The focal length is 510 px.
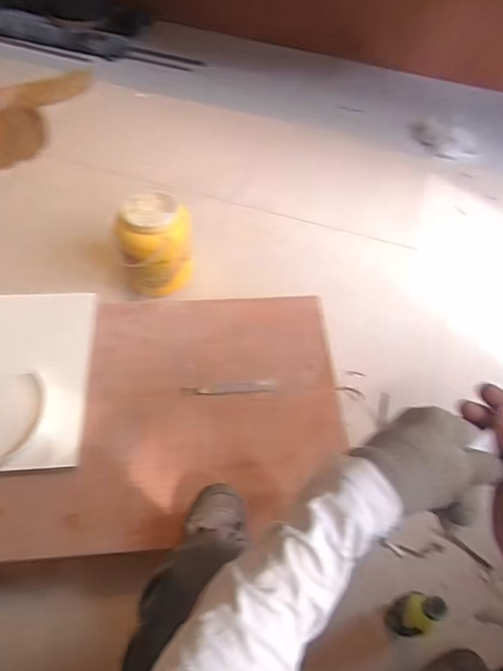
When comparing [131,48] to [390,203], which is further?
[131,48]

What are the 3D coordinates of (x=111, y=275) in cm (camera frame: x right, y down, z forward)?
(-48.2, -20.8, 175.1)

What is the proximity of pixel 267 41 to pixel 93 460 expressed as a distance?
1510 mm

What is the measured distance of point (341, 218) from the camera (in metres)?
1.479

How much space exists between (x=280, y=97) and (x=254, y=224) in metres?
0.556

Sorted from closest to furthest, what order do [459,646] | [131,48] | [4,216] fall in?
[459,646]
[4,216]
[131,48]

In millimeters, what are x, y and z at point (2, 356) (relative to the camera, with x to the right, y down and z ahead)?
(-462, 40, 944)

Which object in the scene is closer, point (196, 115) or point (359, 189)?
point (359, 189)

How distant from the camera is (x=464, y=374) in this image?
42.37 inches

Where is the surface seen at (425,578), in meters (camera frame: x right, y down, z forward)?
(0.305, 0.426, 0.891)

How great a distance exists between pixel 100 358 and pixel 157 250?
0.250 m

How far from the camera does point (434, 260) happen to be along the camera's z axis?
1412 mm

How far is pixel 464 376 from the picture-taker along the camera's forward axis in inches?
42.37

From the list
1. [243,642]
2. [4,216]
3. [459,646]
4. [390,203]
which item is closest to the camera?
[243,642]

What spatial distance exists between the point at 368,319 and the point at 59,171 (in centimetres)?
106.0

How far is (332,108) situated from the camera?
1568mm

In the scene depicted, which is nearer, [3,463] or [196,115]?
[3,463]

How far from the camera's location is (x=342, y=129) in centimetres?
154.7

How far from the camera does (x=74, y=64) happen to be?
1717mm

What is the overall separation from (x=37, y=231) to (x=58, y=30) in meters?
0.745

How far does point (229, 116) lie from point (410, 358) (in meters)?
0.994

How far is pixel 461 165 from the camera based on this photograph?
61.44 inches

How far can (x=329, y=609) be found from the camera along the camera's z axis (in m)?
0.337
